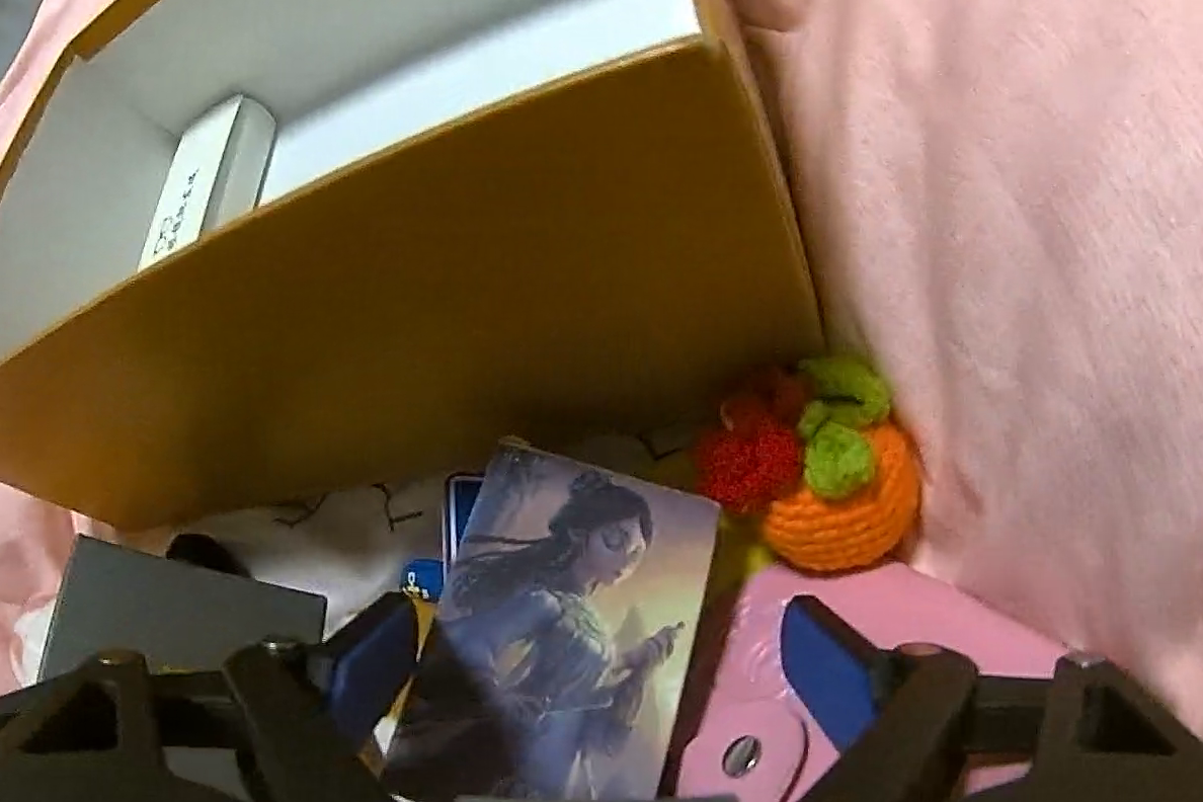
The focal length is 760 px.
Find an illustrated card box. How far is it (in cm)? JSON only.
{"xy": [549, 613], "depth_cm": 14.7}
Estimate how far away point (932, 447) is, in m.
0.152
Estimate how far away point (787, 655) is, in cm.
12.3
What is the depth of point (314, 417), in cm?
19.2
